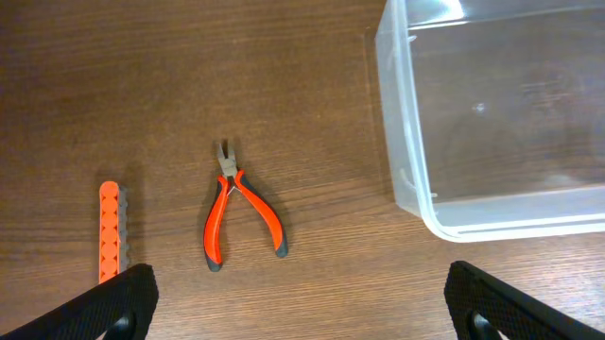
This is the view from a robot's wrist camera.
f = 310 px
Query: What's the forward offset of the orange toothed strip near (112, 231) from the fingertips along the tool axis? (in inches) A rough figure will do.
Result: 5
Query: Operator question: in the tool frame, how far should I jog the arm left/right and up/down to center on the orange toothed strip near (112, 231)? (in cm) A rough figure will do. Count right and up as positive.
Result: (-16, -9)
